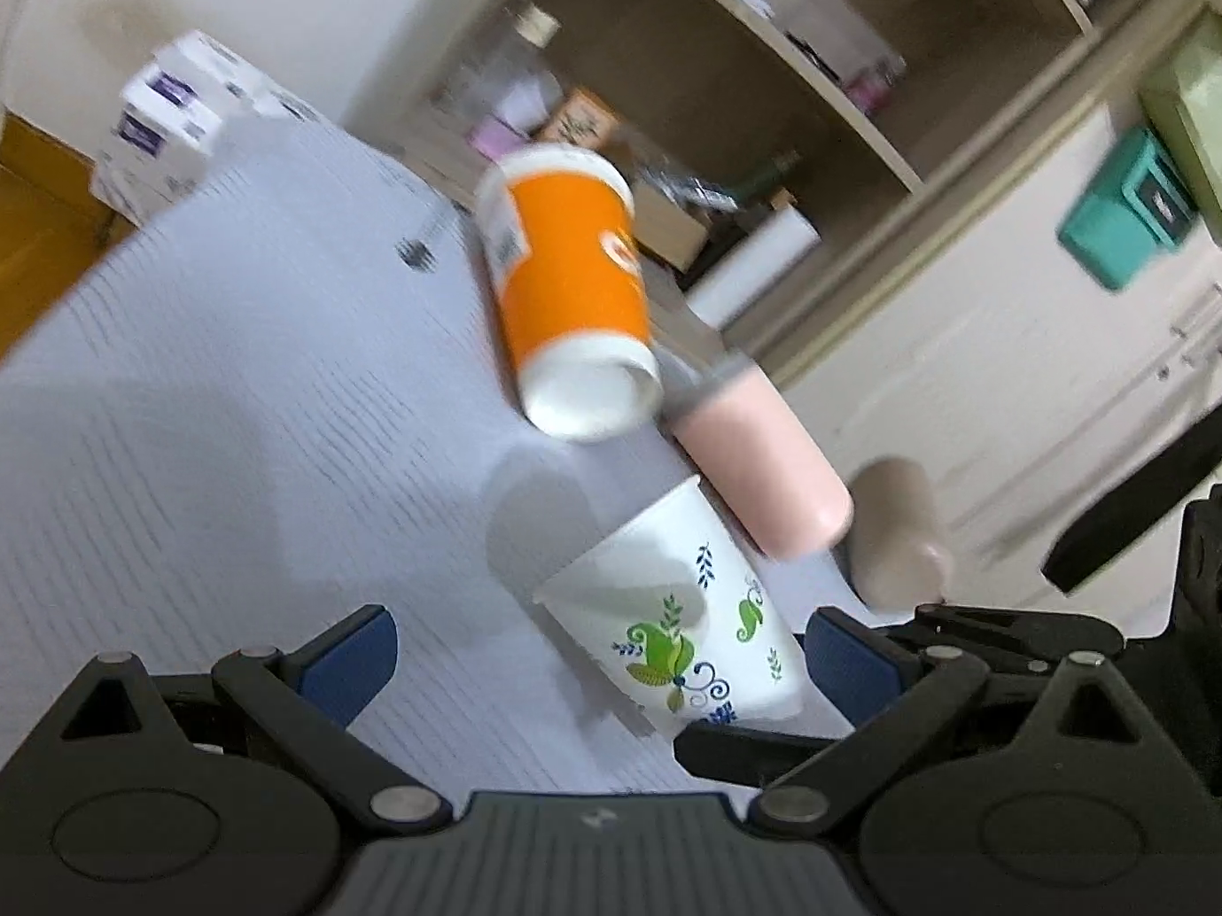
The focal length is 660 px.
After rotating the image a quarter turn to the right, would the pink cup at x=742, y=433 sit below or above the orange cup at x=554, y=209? below
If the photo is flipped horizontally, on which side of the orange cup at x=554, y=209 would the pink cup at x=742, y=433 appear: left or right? left
